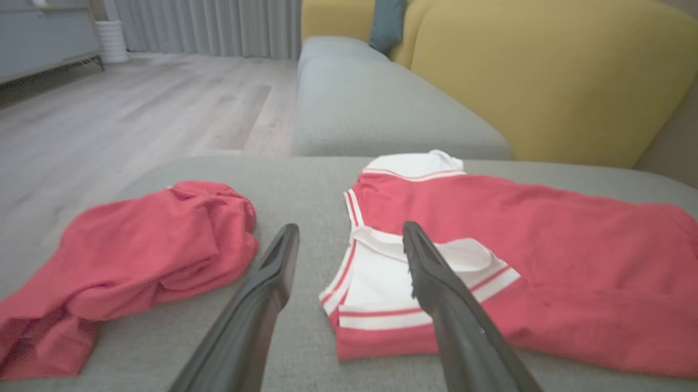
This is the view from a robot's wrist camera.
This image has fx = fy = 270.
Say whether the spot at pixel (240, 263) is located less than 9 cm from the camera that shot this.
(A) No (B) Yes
A
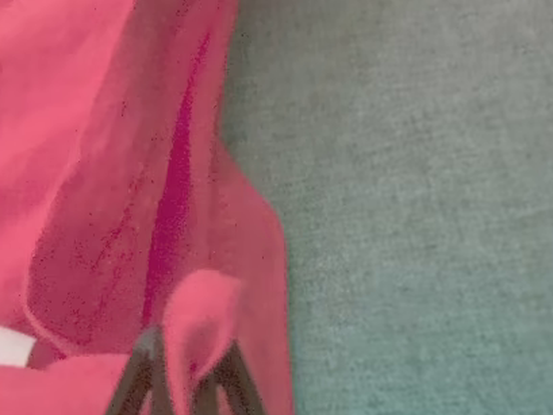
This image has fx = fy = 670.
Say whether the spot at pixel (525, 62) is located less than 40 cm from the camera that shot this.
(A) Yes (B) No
A
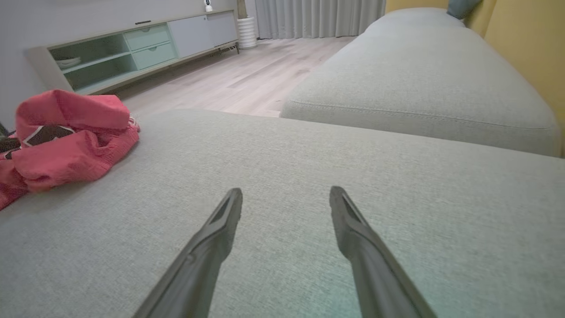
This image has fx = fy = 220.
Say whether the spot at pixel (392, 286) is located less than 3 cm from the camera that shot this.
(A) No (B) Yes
A
